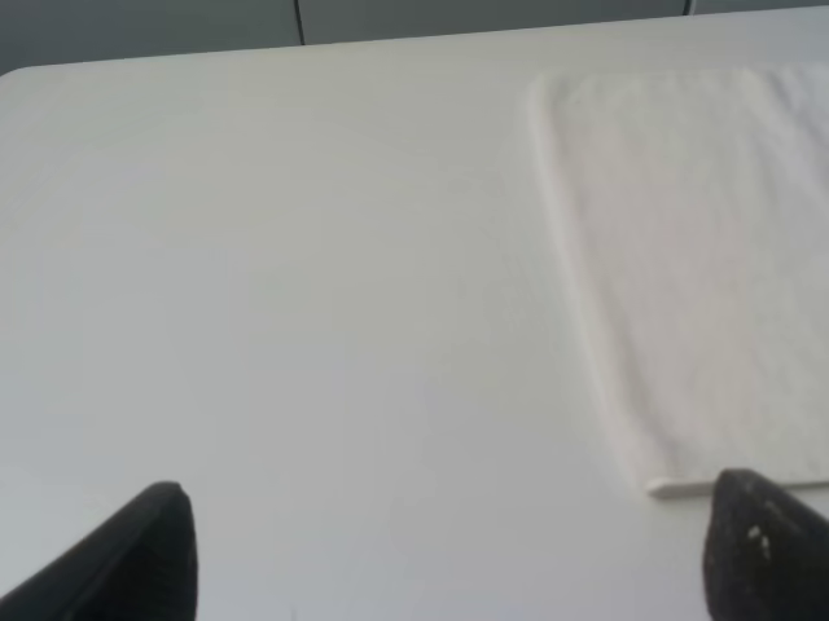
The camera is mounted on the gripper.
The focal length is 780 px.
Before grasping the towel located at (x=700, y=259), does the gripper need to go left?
No
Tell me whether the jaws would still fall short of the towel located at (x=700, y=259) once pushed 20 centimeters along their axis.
Yes
